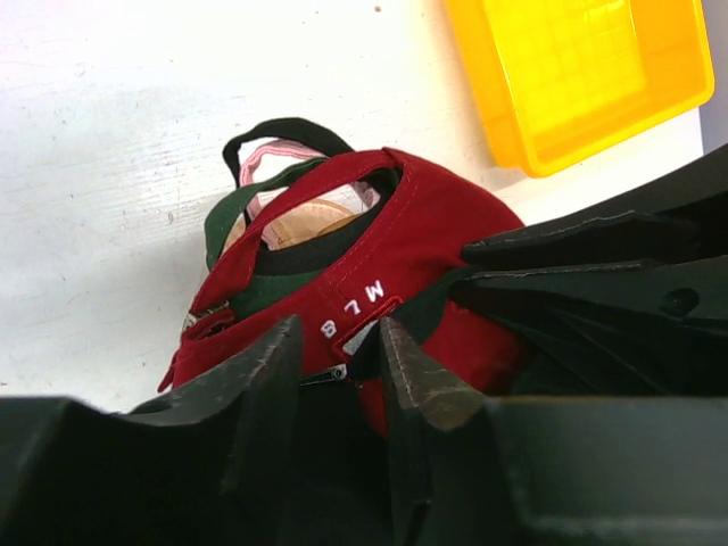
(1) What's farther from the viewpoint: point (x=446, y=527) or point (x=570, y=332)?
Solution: point (x=570, y=332)
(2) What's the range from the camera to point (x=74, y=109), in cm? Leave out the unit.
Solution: 32.1
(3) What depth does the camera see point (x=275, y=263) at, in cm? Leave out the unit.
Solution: 16.6
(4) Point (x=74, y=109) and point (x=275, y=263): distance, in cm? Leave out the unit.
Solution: 26.1
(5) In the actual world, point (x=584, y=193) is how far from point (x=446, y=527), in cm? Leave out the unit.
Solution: 51.5
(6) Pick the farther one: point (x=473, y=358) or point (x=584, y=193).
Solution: point (x=584, y=193)
